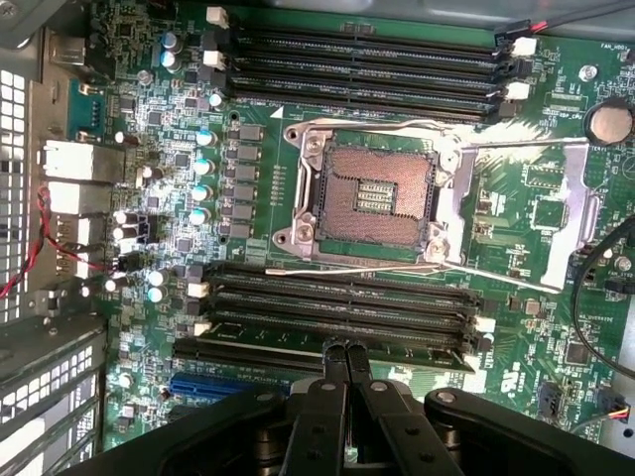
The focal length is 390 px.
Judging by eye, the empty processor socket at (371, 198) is 208 mm from the camera.
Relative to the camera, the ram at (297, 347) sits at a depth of 203 mm.
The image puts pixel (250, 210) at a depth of 206 mm.
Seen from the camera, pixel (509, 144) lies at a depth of 174 mm.
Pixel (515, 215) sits 206 mm from the camera.
